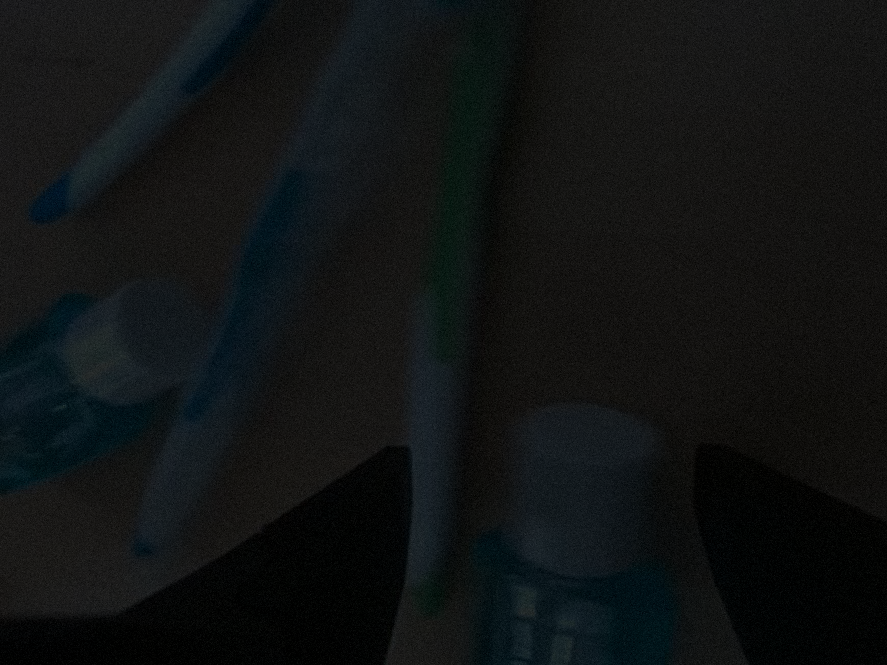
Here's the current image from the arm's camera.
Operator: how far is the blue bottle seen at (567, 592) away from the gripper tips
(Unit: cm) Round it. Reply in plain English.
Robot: My estimate: 2 centimeters.
